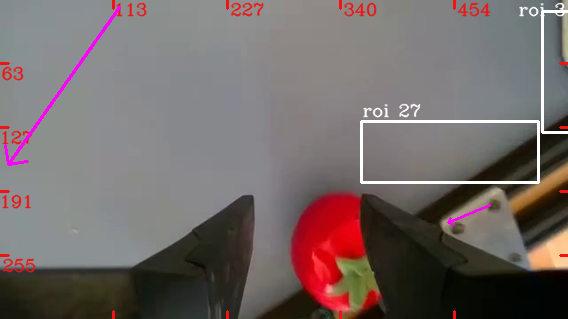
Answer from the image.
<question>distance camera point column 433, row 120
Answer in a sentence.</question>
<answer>The camera sees point column 433, row 120 at a depth of 20.1 centimeters.</answer>
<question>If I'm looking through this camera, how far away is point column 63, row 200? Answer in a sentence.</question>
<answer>The estimated depth of point column 63, row 200 from the camera is 18.6 centimeters.</answer>
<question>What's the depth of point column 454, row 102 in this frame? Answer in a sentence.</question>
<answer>Point column 454, row 102 has a depth from the camera of 19.9 centimeters.</answer>
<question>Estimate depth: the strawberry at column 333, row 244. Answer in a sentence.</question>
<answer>From the look of it, the strawberry at column 333, row 244 is 15.4 centimeters from the camera.</answer>
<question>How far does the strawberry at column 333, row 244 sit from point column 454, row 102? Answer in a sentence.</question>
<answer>The vector from point column 454, row 102 to the strawberry at column 333, row 244 has a length of 13.3 centimeters.</answer>
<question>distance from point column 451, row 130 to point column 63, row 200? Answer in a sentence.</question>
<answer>A straight line from point column 451, row 130 to point column 63, row 200 would be 26.6 centimeters long.</answer>
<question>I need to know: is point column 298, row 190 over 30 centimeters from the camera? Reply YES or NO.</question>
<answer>NO.</answer>
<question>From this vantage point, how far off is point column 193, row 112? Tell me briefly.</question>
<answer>The scene depth at point column 193, row 112 is 18.0 centimeters.</answer>
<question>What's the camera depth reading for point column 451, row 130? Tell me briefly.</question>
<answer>Point column 451, row 130 sits 20.5 centimeters from the camera.</answer>
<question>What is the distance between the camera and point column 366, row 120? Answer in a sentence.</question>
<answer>From the lens, point column 366, row 120 is about 19.6 centimeters away.</answer>
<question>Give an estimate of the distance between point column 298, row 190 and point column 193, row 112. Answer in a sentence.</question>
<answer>Point column 298, row 190 and point column 193, row 112 are 8.7 centimeters apart.</answer>
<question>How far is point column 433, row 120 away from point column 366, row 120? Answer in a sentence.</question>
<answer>The real-world distance between point column 433, row 120 and point column 366, row 120 is approximately 4.9 centimeters.</answer>
